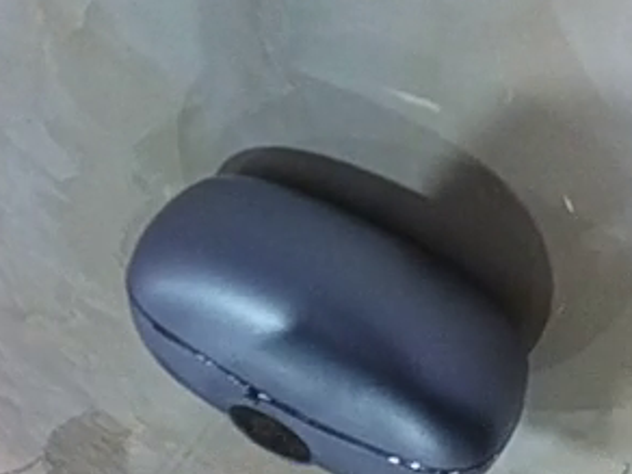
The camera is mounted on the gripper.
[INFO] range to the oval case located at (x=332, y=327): 9.2 cm
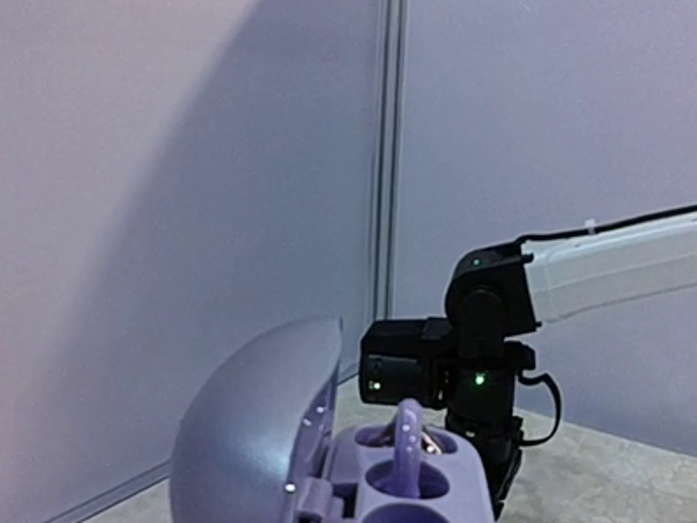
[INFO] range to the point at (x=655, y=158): 70.3 cm
